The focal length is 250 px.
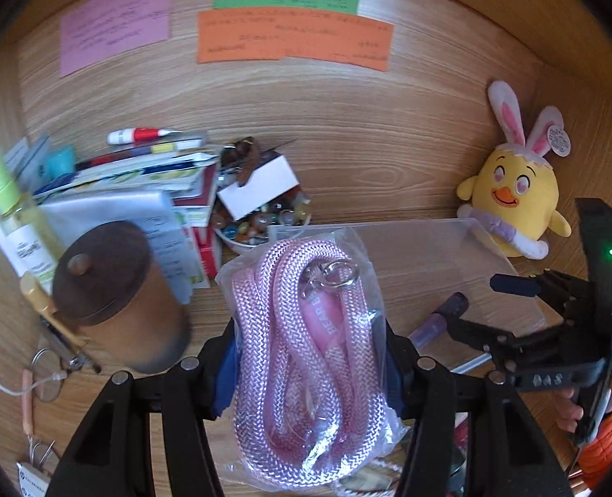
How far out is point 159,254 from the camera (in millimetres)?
206

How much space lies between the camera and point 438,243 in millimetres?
279

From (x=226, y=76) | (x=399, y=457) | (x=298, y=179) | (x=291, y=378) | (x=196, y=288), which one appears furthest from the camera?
(x=298, y=179)

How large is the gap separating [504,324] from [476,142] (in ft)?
0.944

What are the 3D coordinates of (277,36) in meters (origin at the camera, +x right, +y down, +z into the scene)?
(-0.029, -0.215, 0.187)

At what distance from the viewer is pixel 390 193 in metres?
0.365

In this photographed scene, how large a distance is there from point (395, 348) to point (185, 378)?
0.241 feet

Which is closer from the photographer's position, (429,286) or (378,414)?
(378,414)

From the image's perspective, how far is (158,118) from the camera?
0.216m

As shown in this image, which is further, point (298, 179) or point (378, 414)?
point (298, 179)

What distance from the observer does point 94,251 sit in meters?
0.133

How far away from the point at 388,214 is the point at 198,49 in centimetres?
35.1

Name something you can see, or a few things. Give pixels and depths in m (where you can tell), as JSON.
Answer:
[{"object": "bagged pink rope", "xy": [305, 355]}, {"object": "counter", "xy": [391, 143], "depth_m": 0.305}]

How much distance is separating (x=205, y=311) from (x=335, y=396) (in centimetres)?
19.4

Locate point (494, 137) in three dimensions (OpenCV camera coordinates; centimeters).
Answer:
(32.4, -19.4, 31.3)

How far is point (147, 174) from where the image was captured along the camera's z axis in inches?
6.12

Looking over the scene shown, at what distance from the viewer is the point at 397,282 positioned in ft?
0.938

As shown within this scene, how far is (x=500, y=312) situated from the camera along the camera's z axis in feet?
0.840
